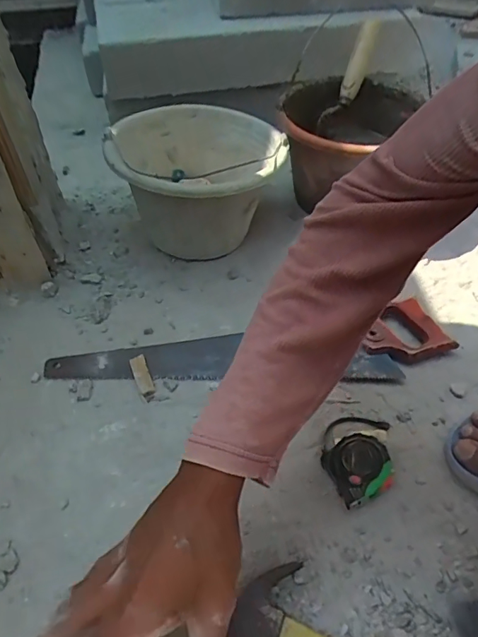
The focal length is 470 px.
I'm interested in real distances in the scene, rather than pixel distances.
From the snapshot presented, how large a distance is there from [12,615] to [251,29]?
34.10 inches

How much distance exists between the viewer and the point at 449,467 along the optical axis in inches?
20.27

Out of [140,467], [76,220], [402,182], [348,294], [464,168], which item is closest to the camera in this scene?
[464,168]

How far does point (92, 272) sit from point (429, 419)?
50.3 cm

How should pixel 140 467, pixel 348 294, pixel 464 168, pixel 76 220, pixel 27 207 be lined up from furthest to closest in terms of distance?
pixel 76 220, pixel 27 207, pixel 140 467, pixel 348 294, pixel 464 168

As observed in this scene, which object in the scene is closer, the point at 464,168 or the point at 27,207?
the point at 464,168

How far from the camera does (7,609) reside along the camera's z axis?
431mm

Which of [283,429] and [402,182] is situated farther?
[283,429]

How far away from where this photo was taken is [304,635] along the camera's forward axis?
403mm

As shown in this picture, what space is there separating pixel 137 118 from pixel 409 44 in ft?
2.108

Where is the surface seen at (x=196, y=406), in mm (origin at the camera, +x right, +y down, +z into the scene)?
(-51, 106, 565)

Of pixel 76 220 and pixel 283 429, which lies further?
pixel 76 220

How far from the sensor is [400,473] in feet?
1.685

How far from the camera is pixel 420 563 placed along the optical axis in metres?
0.454

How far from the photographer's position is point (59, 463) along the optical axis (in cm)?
52.5

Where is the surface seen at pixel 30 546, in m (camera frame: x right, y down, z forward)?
(-0.206, 0.227, 0.466)

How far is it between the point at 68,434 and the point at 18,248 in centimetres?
26.9

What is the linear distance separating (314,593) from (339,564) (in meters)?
0.037

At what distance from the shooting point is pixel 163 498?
34.0 centimetres

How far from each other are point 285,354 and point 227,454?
7.9 centimetres

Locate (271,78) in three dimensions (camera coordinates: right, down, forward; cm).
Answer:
(6.0, -44.7, 87.6)

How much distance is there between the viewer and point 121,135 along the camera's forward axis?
0.660 meters

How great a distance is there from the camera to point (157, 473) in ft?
1.689
